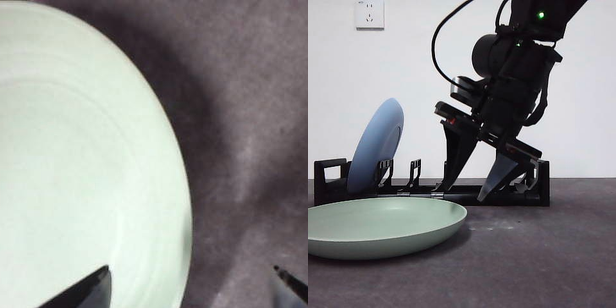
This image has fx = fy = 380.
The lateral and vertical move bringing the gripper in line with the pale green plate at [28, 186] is nine centimetres left and one centimetre up.
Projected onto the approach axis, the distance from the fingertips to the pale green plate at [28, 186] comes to eight centimetres.
